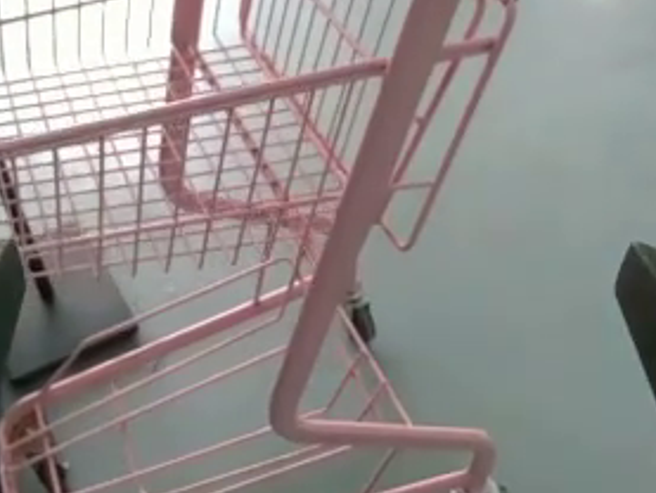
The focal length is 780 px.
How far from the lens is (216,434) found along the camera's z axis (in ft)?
3.777

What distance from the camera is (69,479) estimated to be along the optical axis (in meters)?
1.063

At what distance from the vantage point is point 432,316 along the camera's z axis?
52.11 inches

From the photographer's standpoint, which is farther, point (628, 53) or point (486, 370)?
point (628, 53)

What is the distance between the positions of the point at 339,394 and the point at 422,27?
31.00 inches

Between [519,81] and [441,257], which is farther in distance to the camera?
[519,81]

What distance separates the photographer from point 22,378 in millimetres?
1167

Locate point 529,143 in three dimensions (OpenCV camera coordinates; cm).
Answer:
(40.8, -20.7, 165.9)

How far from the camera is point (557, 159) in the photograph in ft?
5.347

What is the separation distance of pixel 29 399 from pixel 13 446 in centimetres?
6.9

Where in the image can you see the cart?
(427, 79)

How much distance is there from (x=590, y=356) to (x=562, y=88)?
73.6 centimetres

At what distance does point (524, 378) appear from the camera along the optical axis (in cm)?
125.2

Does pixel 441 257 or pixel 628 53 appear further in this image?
pixel 628 53

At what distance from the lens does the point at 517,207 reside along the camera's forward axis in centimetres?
152.3

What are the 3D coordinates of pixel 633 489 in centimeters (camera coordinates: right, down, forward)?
(43.2, 34.8, 112.8)

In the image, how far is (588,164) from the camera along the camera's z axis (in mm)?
1626

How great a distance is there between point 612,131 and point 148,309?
104.2cm
